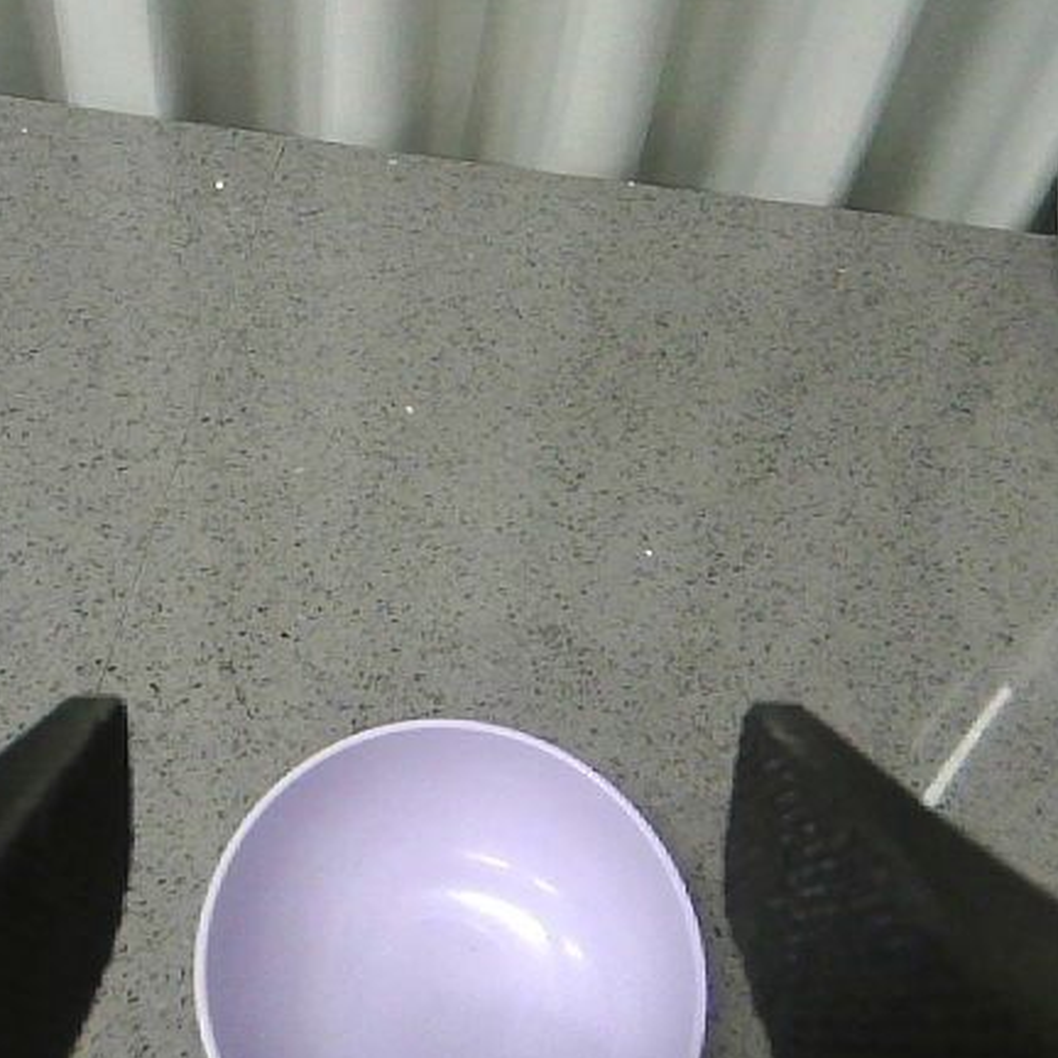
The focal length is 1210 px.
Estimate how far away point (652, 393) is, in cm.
55.1
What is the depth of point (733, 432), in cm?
53.9
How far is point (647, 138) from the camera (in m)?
0.669
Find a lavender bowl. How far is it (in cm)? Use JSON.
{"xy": [449, 926], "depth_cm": 36.4}
